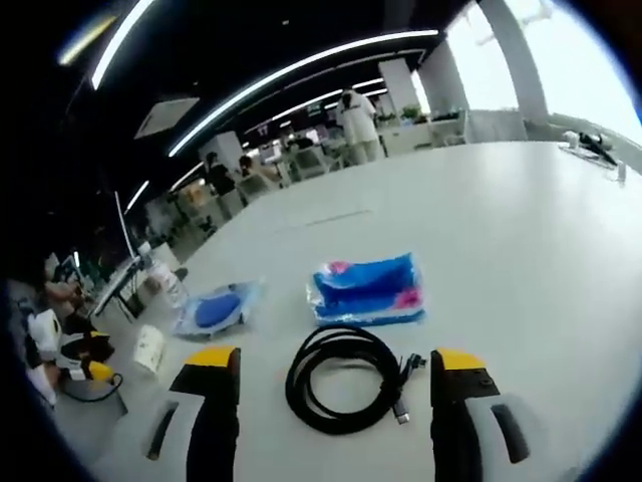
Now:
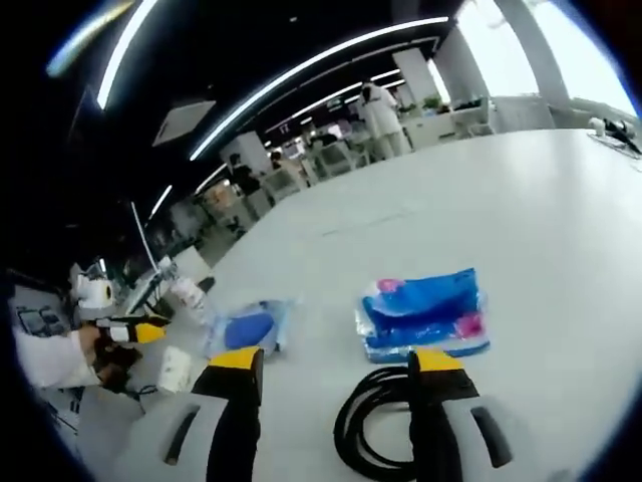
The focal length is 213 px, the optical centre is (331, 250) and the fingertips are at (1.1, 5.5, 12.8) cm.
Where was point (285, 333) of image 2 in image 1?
[249, 309]
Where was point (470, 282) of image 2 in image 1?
[405, 259]
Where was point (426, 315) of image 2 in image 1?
[368, 289]
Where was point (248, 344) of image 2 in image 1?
[216, 321]
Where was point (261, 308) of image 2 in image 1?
[229, 290]
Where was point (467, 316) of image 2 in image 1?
[405, 291]
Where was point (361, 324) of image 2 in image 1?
[311, 295]
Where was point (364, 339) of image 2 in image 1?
[314, 308]
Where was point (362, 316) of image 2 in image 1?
[312, 289]
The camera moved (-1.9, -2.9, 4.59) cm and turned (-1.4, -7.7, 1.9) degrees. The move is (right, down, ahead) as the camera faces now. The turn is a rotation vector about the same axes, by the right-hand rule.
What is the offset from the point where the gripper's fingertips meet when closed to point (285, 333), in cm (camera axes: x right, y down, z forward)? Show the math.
Match in image 1: (249, 309)
Lens distortion: small
Without the rotation = (249, 309) rotated by (1.4, 7.7, -1.9) degrees = (283, 303)
Disparity in y = 303 - 333 = -30 px
Pixels from centre = 303 - 250 = 53 px
Depth = (focal length * move down - pixels from centre * move ahead) / disparity = (213 * (-2.9) - 53 * 4.59) / (-30) = (-617.7 - 243.27) / (-30) = -860.97 / (-30) = 28.7 cm
Right of the camera ≈ -6.6 cm
Down from the camera ≈ 12.0 cm
From the fingertips = (right, down, depth) - fingertips = (-6.6, 12.0, 28.7) - (1.1, 5.5, 12.8) = (-7.7, 6.5, 15.9) cm
Between the fingers? no
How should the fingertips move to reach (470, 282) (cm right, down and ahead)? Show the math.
Match in image 1: (405, 259)
Lens distortion: too large to triangulate
Depth by eye ≈ 16.8 cm
Right of the camera ≈ 13.2 cm
Down from the camera ≈ 3.0 cm
From the fingertips = (right, down, depth) - fingertips = (13.2, 3.0, 16.8) - (1.1, 5.5, 12.8) = (12.1, -2.5, 4.0) cm
Between the fingers? no
